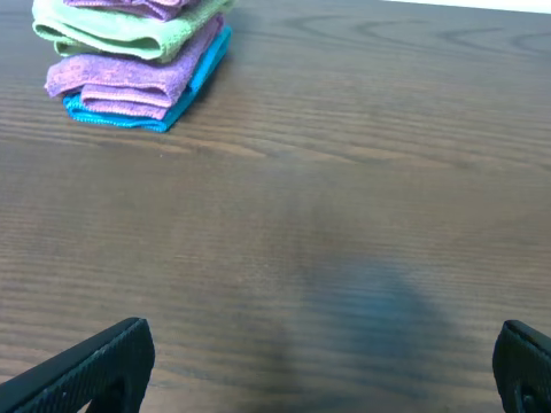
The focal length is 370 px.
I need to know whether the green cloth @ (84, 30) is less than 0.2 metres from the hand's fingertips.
No
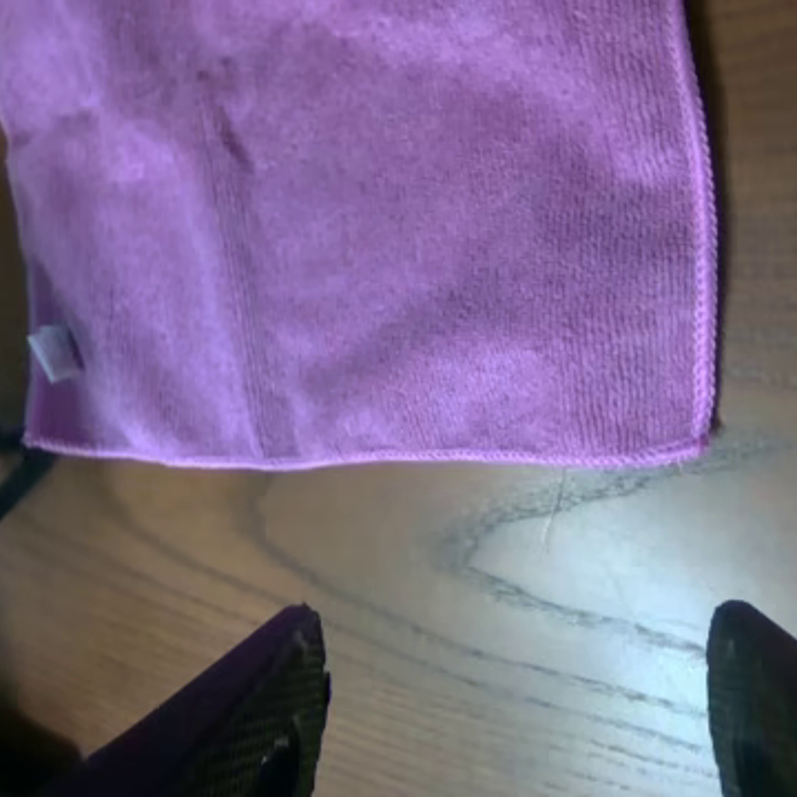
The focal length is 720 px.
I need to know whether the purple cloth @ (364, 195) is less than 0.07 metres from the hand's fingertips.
No
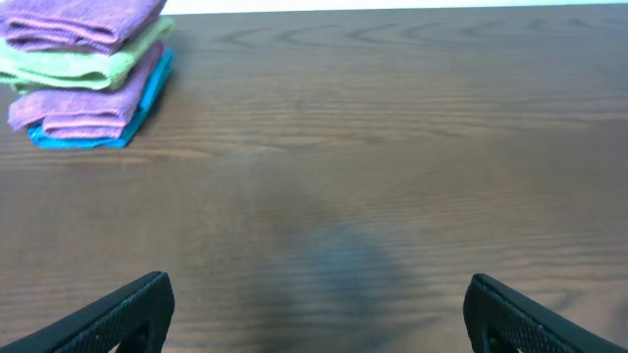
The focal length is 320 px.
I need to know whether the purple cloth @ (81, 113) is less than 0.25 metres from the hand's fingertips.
No
